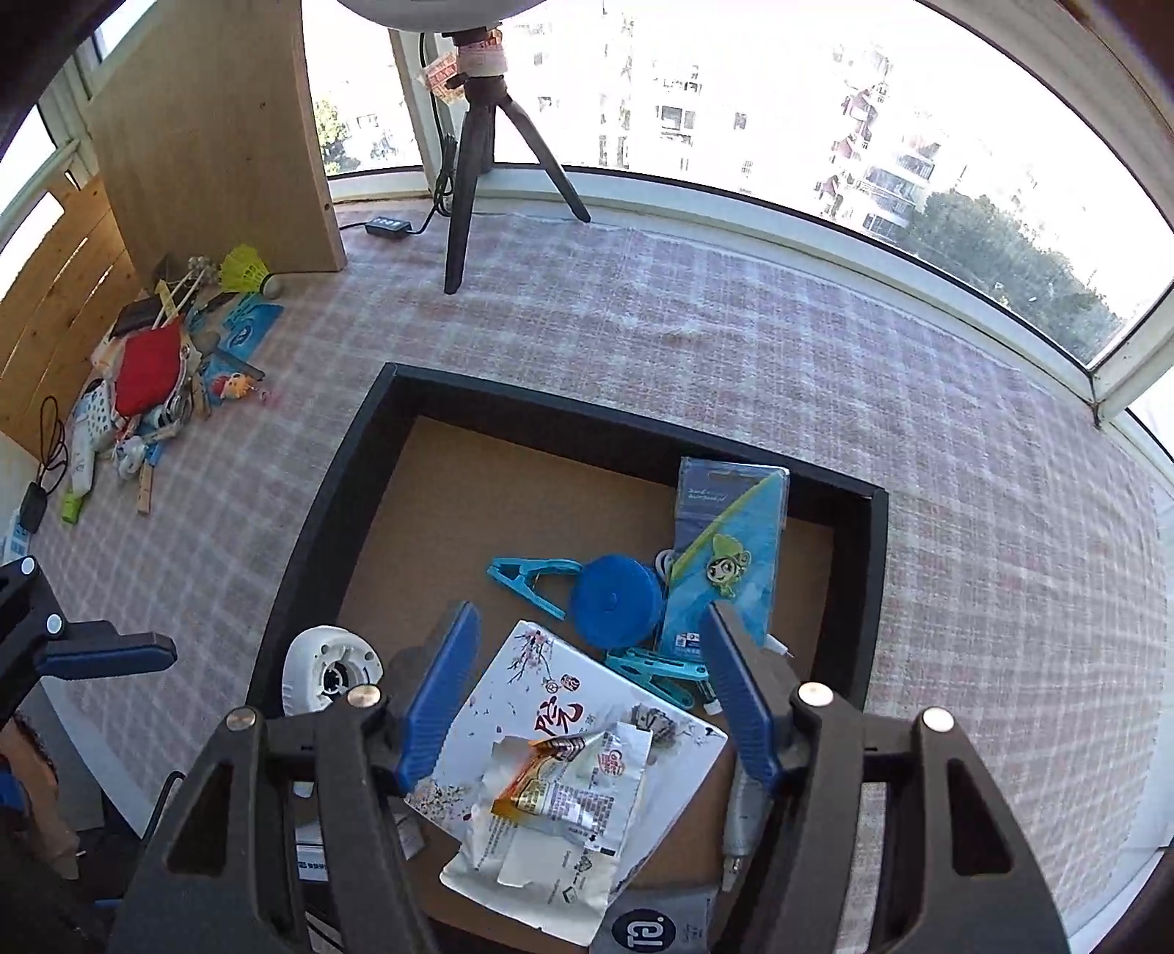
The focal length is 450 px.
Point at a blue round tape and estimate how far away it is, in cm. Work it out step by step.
Position in the image: (617, 599)
Edge pixels: (605, 650), (628, 556)
Span in the image = sqrt((628 - 605)^2 + (650 - 556)^2) = 97 px
Real span: about 5.2 cm
Depth = focal length * real span / span in the image = 450 * 5.2 / 97 = 24.1 cm
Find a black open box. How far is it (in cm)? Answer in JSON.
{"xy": [323, 514], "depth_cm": 22.1}
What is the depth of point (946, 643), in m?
0.228
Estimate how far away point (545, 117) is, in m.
0.337
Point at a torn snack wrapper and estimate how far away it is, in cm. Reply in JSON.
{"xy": [566, 793], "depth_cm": 16.2}
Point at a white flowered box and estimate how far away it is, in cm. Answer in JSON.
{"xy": [536, 705], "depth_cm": 19.2}
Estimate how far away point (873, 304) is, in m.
0.341
